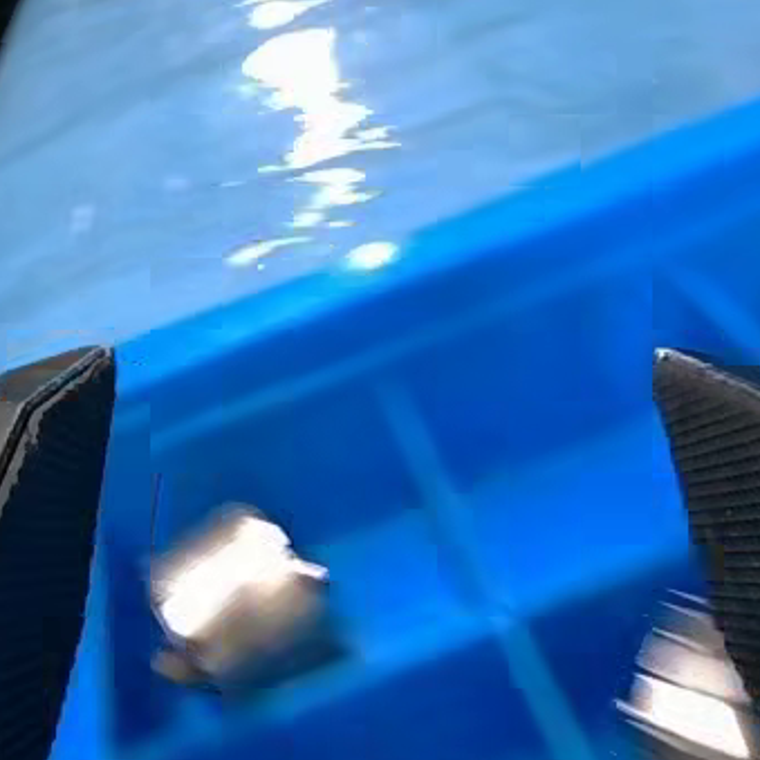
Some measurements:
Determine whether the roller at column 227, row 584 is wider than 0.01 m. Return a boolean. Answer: True
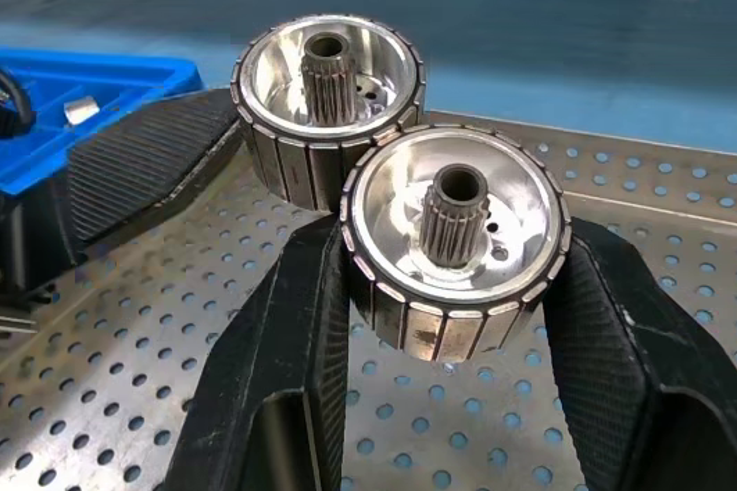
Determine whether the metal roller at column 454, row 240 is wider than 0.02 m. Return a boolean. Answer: True
